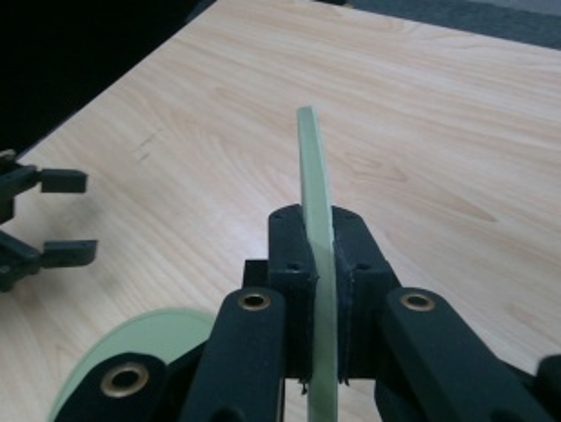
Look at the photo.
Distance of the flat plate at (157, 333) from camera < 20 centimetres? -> No.
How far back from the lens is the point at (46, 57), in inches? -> It's 41.5 inches away.
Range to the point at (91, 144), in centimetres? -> Maybe 46.5 centimetres.
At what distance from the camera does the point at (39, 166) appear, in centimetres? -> Close to 47.1 centimetres.
